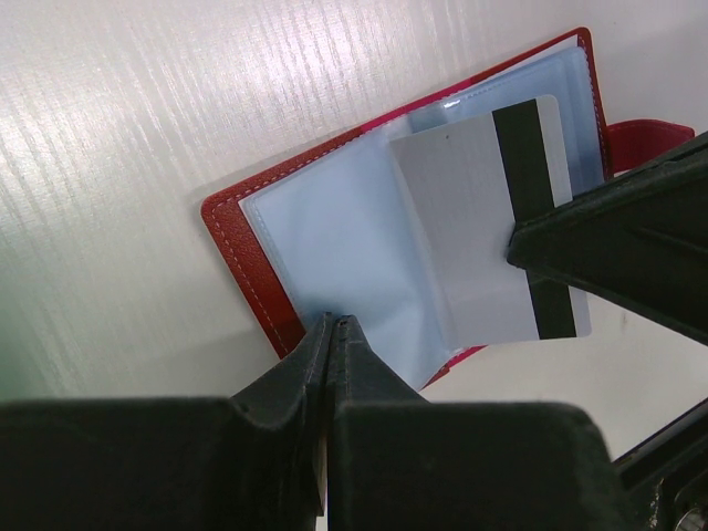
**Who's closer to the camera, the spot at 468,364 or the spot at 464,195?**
spot at 464,195

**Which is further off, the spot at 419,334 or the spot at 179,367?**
spot at 419,334

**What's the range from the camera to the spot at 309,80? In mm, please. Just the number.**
134

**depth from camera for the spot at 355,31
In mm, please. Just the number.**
136

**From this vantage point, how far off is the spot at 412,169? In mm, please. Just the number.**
149

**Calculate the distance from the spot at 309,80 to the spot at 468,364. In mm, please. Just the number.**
128

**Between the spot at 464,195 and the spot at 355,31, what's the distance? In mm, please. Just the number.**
63

